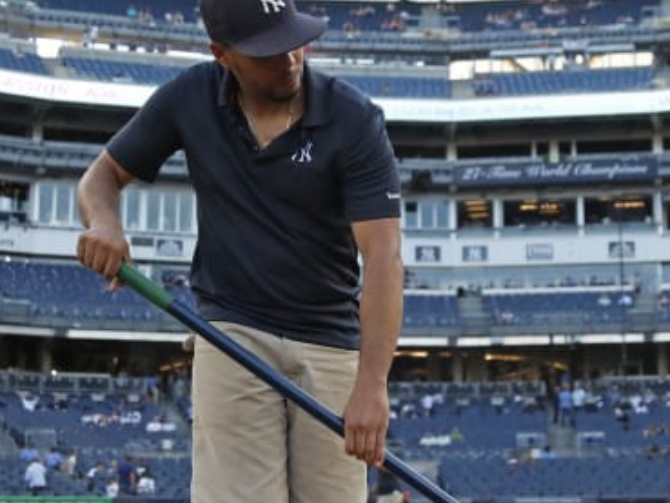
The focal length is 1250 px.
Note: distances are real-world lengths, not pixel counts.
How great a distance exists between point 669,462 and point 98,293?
22480mm

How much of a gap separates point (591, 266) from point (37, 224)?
928 inches

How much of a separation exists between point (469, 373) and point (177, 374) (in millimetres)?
12711

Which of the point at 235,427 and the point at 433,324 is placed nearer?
the point at 235,427

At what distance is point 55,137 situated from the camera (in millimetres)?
54434

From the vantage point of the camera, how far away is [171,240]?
173ft

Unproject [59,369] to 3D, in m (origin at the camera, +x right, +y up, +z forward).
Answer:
(-11.48, -4.89, 52.71)

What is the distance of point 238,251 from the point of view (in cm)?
465

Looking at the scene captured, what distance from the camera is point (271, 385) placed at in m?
4.48

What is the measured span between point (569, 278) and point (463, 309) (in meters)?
5.24

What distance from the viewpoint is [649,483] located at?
3884 centimetres

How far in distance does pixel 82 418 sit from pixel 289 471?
1583 inches

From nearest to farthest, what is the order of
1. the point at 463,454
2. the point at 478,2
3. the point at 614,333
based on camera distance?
the point at 463,454 → the point at 614,333 → the point at 478,2

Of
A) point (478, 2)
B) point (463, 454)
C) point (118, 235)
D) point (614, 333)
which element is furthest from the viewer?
point (478, 2)

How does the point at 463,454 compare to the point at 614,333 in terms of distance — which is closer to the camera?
the point at 463,454

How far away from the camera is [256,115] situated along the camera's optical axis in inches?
184

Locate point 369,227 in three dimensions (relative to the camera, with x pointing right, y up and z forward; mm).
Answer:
(124, 85, 4425)

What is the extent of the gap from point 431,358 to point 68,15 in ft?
72.4

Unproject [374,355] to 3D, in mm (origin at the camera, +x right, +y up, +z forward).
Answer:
(140, -355, 4322)

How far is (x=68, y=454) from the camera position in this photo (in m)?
39.6

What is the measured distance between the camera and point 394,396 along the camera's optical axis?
162ft

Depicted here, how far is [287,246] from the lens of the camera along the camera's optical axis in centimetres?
462

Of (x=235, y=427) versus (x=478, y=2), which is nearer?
(x=235, y=427)
